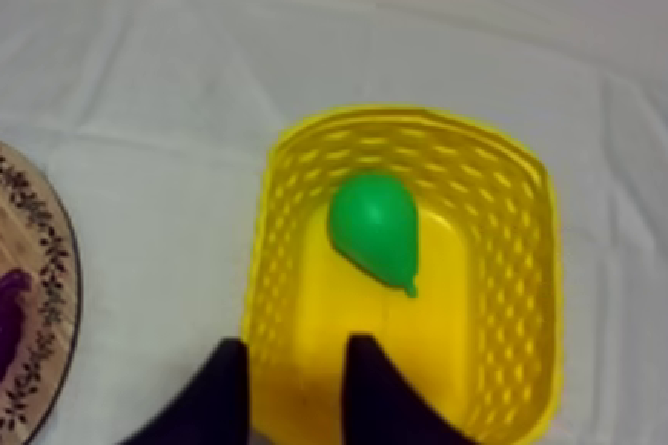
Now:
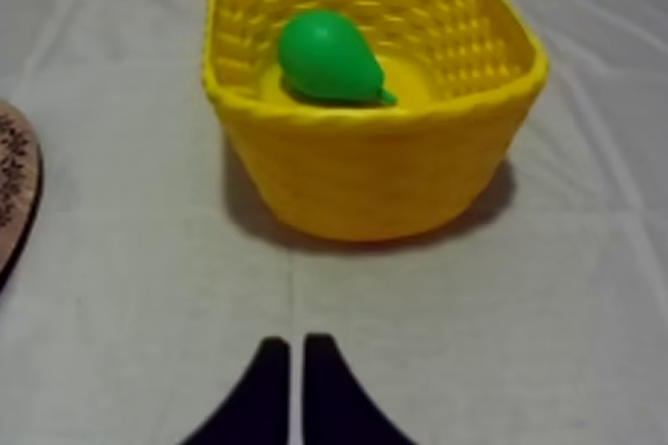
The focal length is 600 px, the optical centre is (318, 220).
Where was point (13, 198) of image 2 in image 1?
[54, 327]
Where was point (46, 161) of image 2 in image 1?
[85, 274]
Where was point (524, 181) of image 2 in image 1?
hidden
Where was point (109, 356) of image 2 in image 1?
out of view
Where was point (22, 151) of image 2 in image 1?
[61, 264]
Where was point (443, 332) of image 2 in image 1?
out of view
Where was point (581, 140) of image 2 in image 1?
[591, 359]
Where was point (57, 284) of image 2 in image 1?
[95, 428]
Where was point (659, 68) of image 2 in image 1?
out of view
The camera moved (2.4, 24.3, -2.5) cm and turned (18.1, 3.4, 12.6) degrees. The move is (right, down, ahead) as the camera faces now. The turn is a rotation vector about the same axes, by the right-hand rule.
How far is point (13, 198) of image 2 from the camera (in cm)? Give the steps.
Same point in image 1: (54, 327)
Lens distortion: too large to triangulate
Depth by eye ≈ 35.3 cm
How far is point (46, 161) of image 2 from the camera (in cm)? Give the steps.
Same point in image 1: (85, 274)
Lens distortion: too large to triangulate
Depth by eye ≈ 38.9 cm
